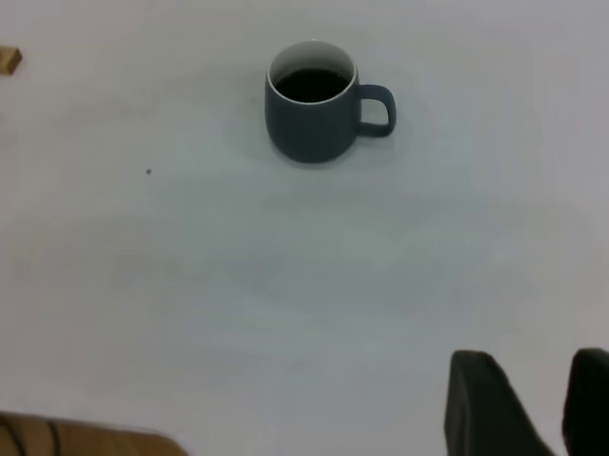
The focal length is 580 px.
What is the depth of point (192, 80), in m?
0.619
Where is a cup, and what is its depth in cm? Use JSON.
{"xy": [313, 123], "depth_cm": 51.2}
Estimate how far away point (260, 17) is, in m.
0.664
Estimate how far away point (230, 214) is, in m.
0.538
